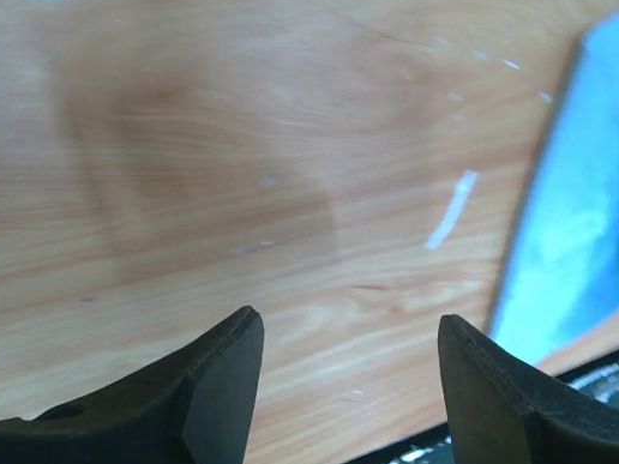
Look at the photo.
Query: Is the spot at (394, 326) further away from the camera than the spot at (316, 53)? Answer yes or no.
Result: Yes
Query: How big is the depth gap between the spot at (500, 10) and the spot at (54, 140)? I need it in cm. Just the number.
Result: 2.5
Query: The spot at (611, 258) to the spot at (394, 326), how far? I need it in cm. Just the number.
Result: 11.4
Query: From where this photo was taken, how far away is the spot at (109, 253)? I need it in cm. Just the number.
Result: 16.3
Query: Estimate the true distance between the spot at (5, 325) and the spot at (109, 253). I need it in cm. Just the number.
Result: 3.8
Query: Where along the depth axis is the spot at (611, 258), counting from the camera? I need it in cm. Just the number.
Result: 23.3
Query: Camera-to-spot at (5, 325) range? I need it in cm. Just the number.
Result: 16.2
Query: Estimate how far the spot at (316, 53) lies from the spot at (500, 10) in the physical scene. I need it in cm. Just the number.
Result: 6.7
